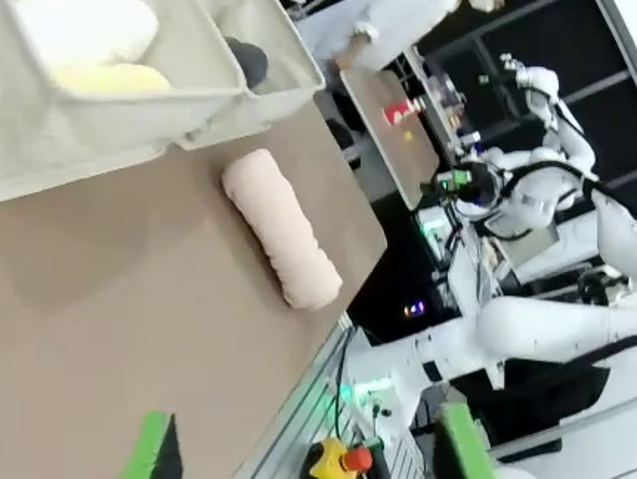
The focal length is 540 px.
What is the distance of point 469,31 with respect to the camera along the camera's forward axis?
4225mm

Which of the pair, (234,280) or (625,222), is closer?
(234,280)

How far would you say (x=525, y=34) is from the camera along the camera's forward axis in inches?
159.71

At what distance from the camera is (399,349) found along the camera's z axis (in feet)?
3.434

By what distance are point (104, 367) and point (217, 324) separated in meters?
0.168

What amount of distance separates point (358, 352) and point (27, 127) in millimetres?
917

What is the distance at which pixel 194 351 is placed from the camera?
1.665 ft

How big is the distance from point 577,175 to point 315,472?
813mm

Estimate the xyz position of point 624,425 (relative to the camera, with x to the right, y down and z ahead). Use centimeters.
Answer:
(199.8, 115.8, 292.7)

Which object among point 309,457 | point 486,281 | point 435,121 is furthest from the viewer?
point 435,121

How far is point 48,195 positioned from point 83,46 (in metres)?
0.147

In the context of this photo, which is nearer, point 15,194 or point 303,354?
point 15,194

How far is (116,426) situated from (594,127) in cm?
455.1

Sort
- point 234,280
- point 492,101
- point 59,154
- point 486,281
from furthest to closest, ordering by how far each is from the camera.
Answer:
point 492,101
point 486,281
point 234,280
point 59,154

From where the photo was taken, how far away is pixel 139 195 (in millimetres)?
533

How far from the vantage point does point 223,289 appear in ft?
1.952

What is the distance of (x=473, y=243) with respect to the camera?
2782 mm

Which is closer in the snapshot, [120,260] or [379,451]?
[120,260]

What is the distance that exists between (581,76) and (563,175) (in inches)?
138.69

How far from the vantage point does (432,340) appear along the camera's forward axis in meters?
1.016

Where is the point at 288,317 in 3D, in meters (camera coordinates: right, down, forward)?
(-0.038, 0.101, 0.692)

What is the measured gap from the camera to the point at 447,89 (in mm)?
4379

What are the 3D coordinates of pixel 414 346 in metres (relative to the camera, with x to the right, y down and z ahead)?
(0.190, 0.209, 1.027)
